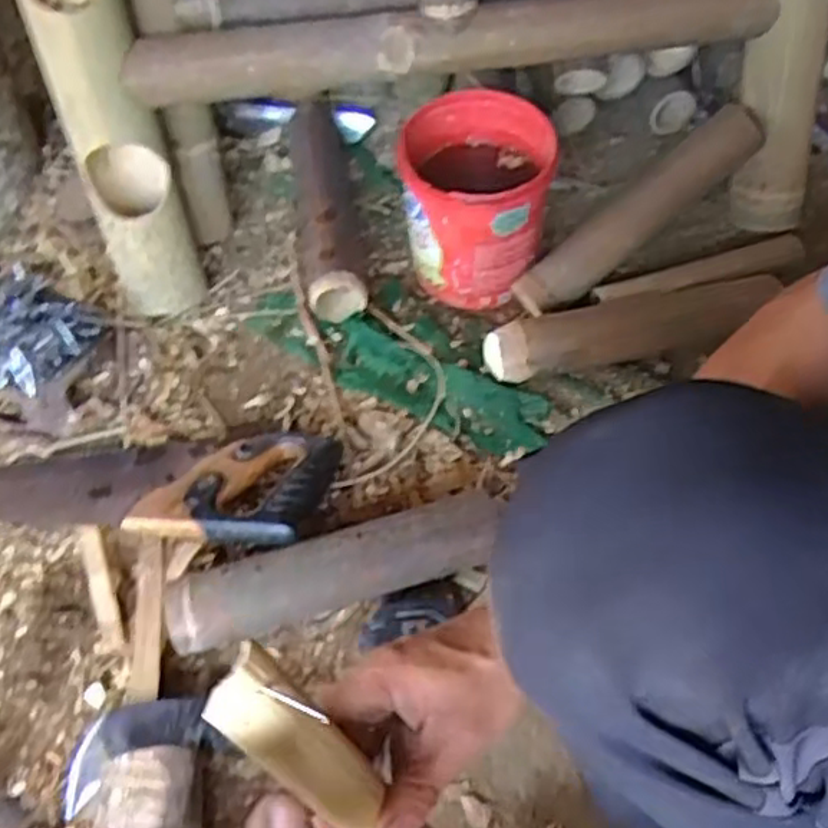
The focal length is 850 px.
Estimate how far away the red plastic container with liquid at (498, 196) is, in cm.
83.9
